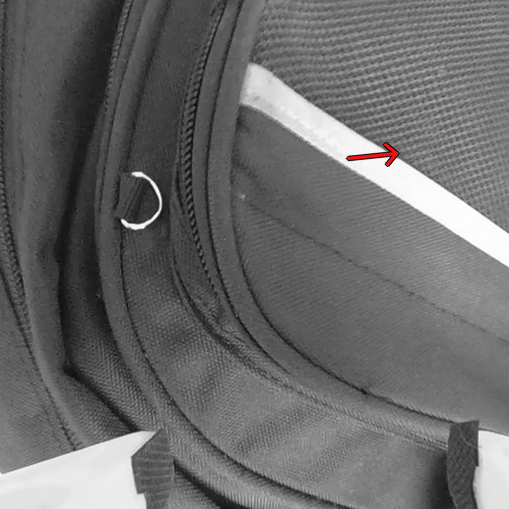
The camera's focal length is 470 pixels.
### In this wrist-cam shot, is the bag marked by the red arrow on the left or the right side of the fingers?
Confirmed: right.

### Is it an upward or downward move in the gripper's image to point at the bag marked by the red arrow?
Up, in the camera frame.

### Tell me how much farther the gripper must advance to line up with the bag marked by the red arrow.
Looks like 56 mm.

